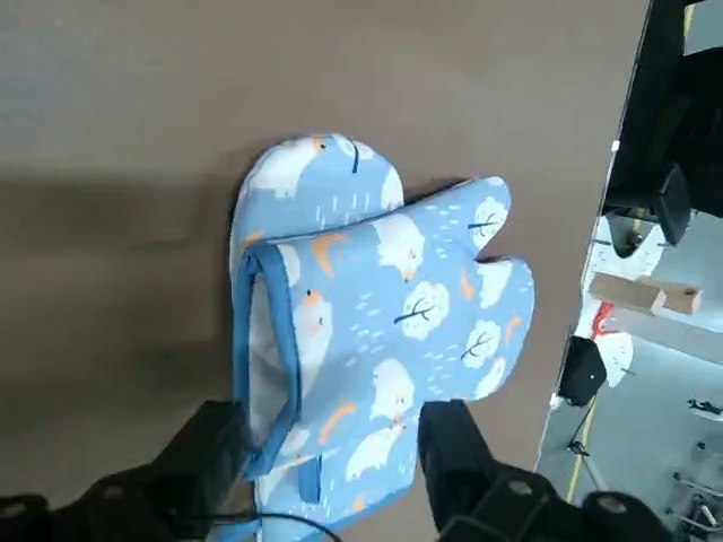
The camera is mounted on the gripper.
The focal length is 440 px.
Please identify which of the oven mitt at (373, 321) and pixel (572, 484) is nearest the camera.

oven mitt at (373, 321)

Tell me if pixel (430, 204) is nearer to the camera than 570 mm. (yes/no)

Yes

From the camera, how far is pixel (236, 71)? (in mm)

208

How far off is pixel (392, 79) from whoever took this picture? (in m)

0.260

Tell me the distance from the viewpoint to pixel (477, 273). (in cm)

30.4

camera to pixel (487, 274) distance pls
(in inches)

12.4

